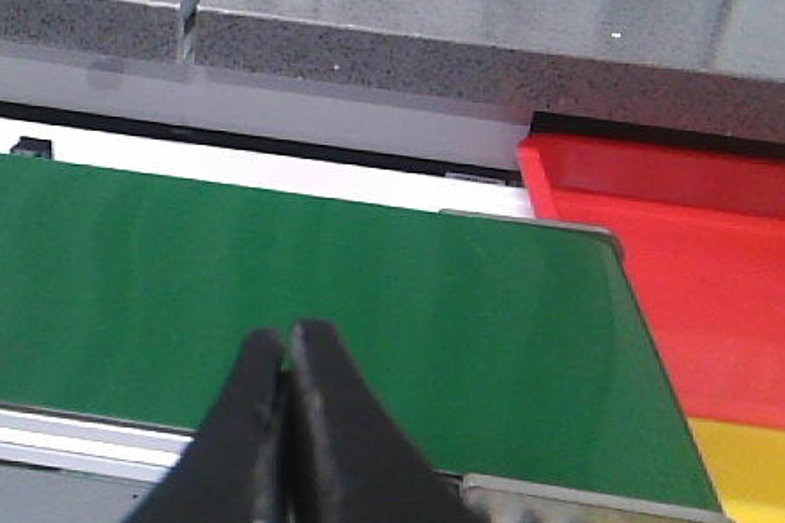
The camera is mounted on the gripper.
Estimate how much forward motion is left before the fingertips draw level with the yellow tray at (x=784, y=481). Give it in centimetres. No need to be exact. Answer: 17 centimetres
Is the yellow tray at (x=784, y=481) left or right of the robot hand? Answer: right
